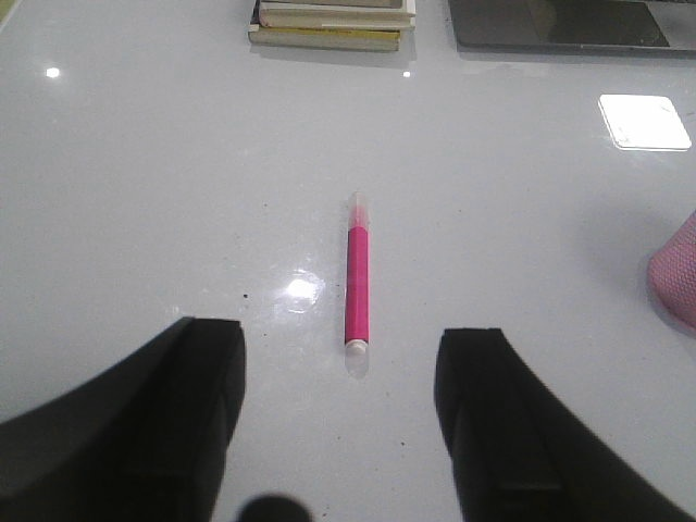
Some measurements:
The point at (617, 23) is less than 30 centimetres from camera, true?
No
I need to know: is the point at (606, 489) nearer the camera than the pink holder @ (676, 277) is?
Yes
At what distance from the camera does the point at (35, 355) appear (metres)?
0.347 metres
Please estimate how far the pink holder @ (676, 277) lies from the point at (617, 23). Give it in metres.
0.344 metres
